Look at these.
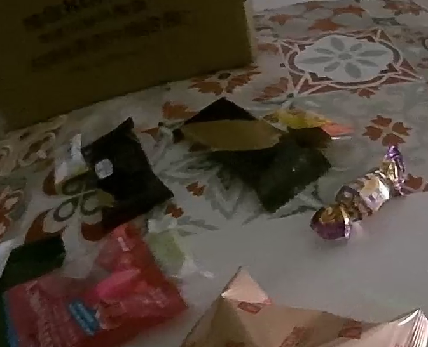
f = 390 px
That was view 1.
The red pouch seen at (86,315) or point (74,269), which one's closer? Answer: The red pouch seen at (86,315)
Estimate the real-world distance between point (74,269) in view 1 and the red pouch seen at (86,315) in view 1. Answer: 1.7in
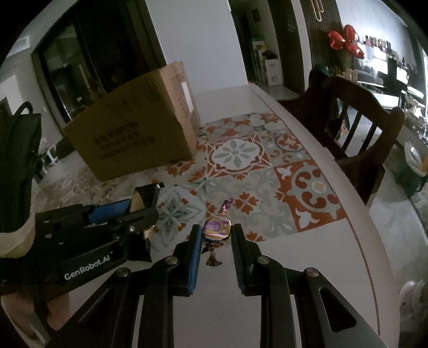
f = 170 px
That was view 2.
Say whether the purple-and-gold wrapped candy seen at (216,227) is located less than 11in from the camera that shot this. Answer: Yes
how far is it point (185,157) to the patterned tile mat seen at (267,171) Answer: 5.1in
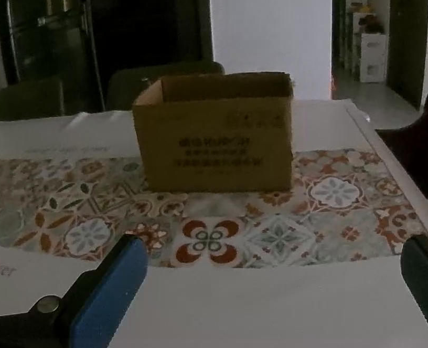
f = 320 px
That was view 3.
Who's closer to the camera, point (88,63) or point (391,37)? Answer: Point (88,63)
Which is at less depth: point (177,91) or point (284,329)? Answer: Point (284,329)
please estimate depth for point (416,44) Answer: 93.6in
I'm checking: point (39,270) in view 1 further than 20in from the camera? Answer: No
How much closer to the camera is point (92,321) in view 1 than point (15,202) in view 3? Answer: 15.7in
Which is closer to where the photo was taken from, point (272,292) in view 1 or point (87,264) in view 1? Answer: Point (272,292) in view 1
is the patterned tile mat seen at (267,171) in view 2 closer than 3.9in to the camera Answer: No
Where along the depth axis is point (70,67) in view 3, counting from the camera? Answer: 70.3in
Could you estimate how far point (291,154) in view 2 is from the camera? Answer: 8.6in
